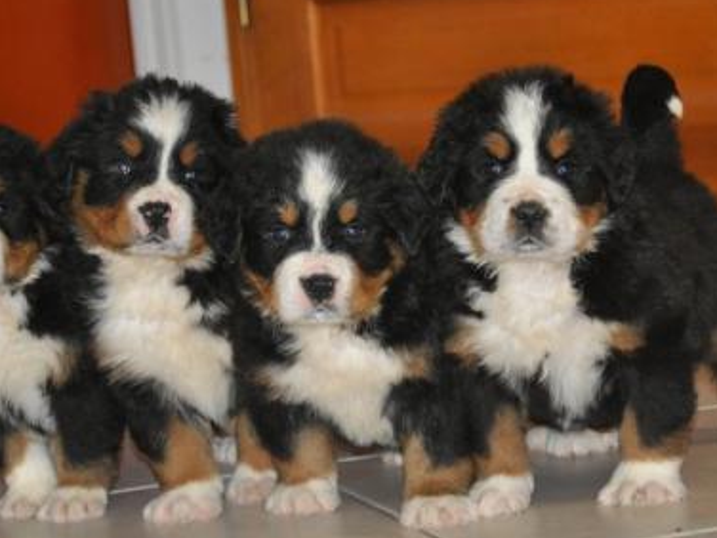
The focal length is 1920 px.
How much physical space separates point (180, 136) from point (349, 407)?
0.53 meters

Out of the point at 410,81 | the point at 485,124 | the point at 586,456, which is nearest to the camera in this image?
the point at 485,124

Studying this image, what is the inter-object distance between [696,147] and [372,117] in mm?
1027

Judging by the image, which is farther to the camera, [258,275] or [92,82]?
[92,82]

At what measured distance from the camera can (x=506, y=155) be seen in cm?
294

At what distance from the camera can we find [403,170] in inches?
120

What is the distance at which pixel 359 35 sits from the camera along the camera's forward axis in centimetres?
598

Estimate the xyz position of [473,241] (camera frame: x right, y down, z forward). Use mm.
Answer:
(181, -44, 3020)

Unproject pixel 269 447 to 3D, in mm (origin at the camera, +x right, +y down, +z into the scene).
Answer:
(-147, 296, 3192)

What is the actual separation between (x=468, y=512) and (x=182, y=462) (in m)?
0.53

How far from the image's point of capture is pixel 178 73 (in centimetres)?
617

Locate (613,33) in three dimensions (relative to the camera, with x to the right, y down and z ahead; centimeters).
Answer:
(75, -69, 565)

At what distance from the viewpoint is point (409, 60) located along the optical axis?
5.91m

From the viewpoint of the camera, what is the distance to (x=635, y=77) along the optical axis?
10.9 feet

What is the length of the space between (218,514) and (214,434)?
0.40m

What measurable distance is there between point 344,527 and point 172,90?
2.58ft

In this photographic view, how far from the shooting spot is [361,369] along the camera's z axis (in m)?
3.04

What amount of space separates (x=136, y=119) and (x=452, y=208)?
1.82 ft

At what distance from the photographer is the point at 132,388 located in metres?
3.21

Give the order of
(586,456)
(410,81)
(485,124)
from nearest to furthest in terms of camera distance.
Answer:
(485,124), (586,456), (410,81)

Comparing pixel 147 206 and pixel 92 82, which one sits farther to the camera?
pixel 92 82

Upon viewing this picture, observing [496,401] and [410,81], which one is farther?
[410,81]

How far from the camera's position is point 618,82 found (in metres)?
5.65
